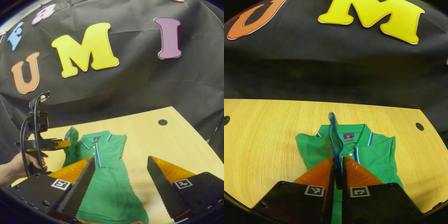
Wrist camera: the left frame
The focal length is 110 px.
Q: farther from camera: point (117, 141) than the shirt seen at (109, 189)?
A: yes
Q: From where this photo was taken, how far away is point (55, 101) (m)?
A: 0.644m
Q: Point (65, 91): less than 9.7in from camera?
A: no
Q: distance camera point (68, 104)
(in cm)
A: 66.3cm
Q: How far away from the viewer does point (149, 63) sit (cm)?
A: 49.7cm
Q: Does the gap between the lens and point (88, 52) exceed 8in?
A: yes
